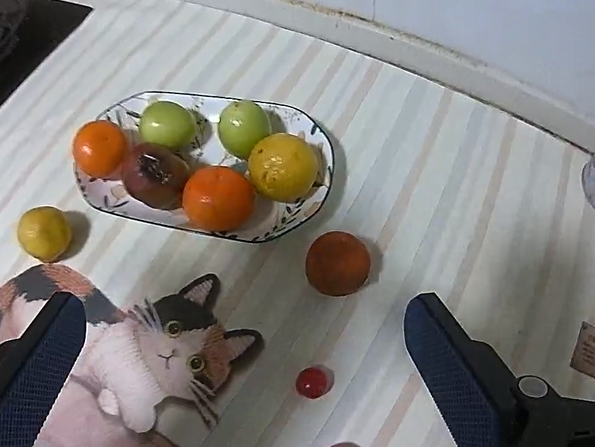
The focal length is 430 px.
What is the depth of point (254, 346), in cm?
35.4
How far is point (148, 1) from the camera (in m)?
0.629
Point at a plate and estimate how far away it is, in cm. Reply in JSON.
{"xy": [274, 219], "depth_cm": 40.0}
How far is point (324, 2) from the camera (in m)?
0.488
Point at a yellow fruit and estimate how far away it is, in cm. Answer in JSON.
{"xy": [282, 162], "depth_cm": 36.8}
